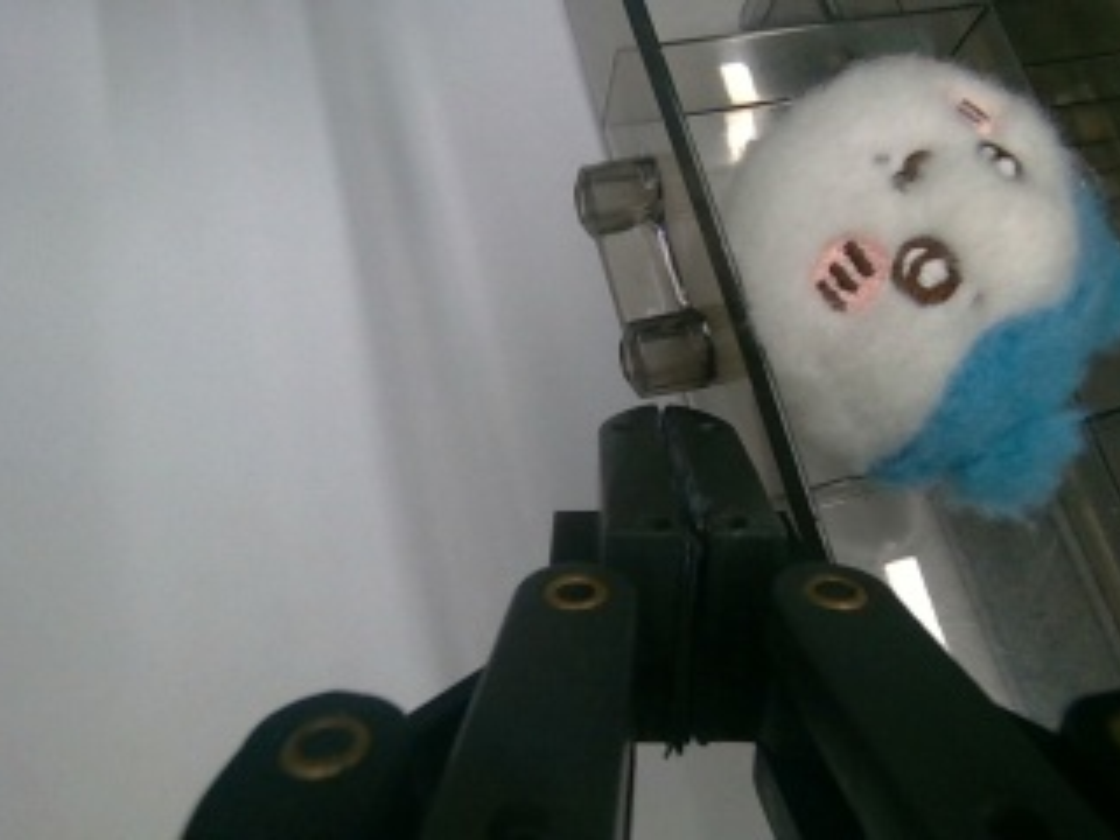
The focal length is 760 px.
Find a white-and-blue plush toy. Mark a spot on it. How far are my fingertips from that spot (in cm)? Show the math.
Where the fingertips would meet: at (656, 478), depth ≈ 11.2 cm
White-and-blue plush toy: at (946, 285), depth ≈ 9.2 cm
Forward = object depth - fingertip depth = 9.2 - 11.2 = -2.0 cm
Right of the fingertips ≈ 3.4 cm
Down from the fingertips ≈ -2.5 cm
Total distance = sqrt(forward^2 + right^2 + down^2) = sqrt((-2.0)^2 + 3.4^2 + (-2.5)^2) = 4.7 cm
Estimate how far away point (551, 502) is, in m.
0.18
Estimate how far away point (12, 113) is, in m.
0.18
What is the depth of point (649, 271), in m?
0.11
